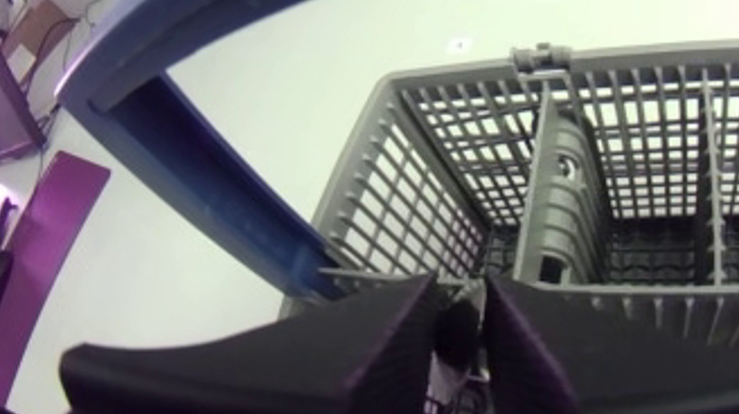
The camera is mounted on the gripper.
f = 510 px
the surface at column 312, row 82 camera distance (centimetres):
41.7
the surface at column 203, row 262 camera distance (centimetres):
36.9
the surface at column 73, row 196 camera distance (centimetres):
56.2
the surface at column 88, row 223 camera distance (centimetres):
50.7
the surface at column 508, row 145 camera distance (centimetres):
18.5
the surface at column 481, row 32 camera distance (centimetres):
34.5
